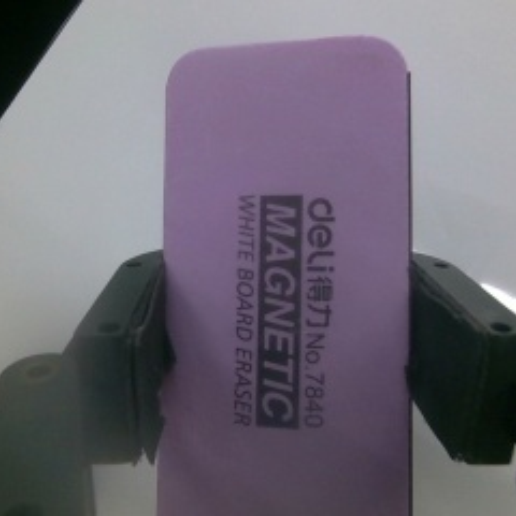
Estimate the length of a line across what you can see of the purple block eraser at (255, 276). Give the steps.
Physical span ≈ 4.4 cm
Opposite edges: (166, 276), (407, 276)
Span in the image = 407 - 166 = 241 px
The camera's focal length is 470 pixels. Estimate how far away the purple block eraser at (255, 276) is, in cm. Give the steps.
Depth = focal length * physical span / span in the image = 470 * 4.4 / 241 = 8.6 cm
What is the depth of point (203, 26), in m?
0.230
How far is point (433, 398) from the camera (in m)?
0.079
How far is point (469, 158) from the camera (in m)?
0.164
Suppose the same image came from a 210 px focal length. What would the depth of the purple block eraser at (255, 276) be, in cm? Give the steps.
Depth = focal length * physical span / span in the image = 210 * 4.4 / 241 = 3.8 cm
